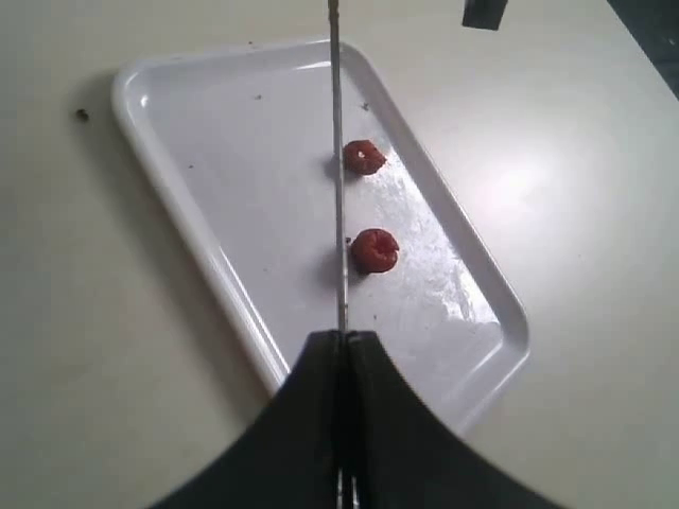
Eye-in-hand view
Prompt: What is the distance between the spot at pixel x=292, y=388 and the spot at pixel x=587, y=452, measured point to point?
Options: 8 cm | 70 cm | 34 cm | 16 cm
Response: 34 cm

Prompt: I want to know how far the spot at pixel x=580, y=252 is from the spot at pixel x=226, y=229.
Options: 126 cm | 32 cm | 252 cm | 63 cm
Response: 32 cm

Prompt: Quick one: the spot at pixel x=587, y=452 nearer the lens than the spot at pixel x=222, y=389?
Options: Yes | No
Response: No

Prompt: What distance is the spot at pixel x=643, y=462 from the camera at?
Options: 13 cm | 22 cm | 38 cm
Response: 38 cm

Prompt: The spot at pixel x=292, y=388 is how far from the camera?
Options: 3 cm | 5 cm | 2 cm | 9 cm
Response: 9 cm

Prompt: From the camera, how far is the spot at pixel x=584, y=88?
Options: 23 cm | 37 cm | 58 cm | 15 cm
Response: 58 cm

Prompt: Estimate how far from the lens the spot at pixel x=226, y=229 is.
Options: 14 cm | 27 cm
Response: 27 cm

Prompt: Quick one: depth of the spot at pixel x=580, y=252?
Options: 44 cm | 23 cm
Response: 44 cm

